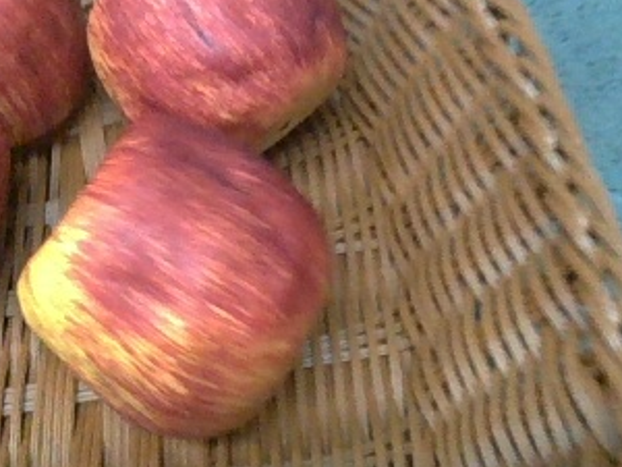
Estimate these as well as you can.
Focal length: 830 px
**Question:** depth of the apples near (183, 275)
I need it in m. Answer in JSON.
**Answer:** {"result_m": 0.171}

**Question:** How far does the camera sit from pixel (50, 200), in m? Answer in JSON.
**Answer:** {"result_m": 0.250}

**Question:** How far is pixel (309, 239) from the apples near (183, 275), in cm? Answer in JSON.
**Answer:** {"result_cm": 3.4}

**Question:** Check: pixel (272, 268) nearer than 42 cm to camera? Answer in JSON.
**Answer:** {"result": true}

